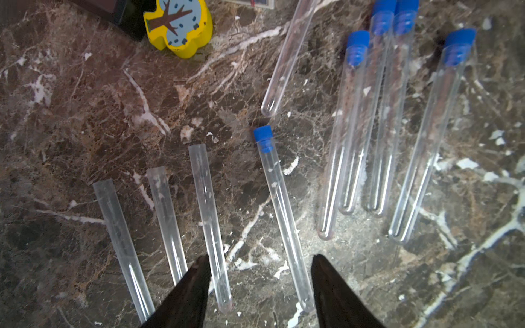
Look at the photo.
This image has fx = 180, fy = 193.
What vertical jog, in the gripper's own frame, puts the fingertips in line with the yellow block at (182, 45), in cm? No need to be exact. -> 10 centimeters up
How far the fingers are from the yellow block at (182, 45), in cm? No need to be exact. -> 16 centimeters
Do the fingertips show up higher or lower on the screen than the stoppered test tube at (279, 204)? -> lower
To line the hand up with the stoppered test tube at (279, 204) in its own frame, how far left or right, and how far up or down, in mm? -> 19 millimeters to the right; 22 millimeters down
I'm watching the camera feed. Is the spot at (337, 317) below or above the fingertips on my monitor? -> below
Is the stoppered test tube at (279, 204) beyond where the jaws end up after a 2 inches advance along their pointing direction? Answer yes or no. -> yes
